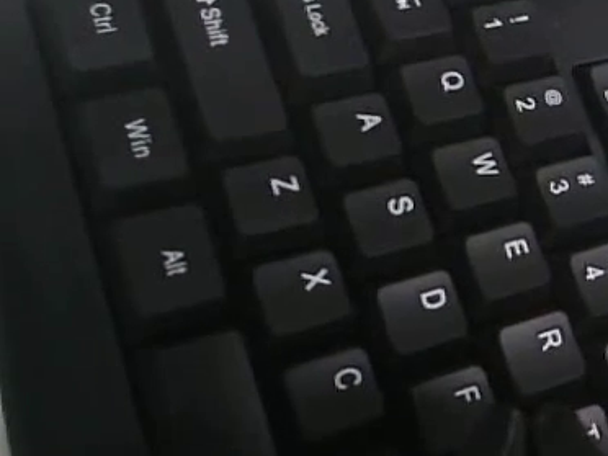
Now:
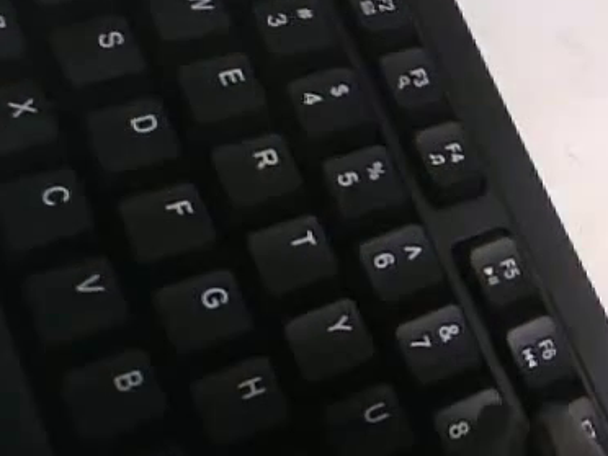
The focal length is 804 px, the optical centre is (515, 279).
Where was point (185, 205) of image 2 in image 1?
[472, 392]
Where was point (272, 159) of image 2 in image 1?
[555, 341]
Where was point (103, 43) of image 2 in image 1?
[394, 211]
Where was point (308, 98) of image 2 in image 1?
[589, 274]
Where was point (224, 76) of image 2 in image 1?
[509, 248]
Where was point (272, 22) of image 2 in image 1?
[554, 189]
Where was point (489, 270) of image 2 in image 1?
out of view
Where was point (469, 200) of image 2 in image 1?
out of view
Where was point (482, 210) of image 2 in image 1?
out of view
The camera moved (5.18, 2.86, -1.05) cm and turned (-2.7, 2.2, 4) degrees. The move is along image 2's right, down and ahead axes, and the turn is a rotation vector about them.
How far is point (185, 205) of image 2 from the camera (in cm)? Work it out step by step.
In image 1: (472, 392)
Lens distortion: small
Corrected for the turn = (472, 392) rotated by (2.7, -2.2, -4) degrees = (448, 358)
Disparity in x = 448 - 185 = 263 px
Pixels from centre = 448 - 515 = -67 px
Depth = (focal length · move right - pixels from centre · move ahead) / disparity = (804 · 5.18 - (-67) · (-1.05)) / 263 = (4164.72 - 70.35) / 263 = 4094.37 / 263 = 15.6 cm
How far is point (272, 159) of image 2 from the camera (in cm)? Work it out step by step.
In image 1: (555, 341)
Lens distortion: small
Corrected for the turn = (555, 341) rotated by (2.7, -2.2, -4) degrees = (527, 301)
Disparity in x = 527 - 272 = 255 px
Pixels from centre = 527 - 515 = 12 px
Depth = (focal length · move right - pixels from centre · move ahead) / disparity = (804 · 5.18 - 12 · (-1.05)) / 255 = (4164.72 - (-12.6)) / 255 = 4177.32 / 255 = 16.4 cm
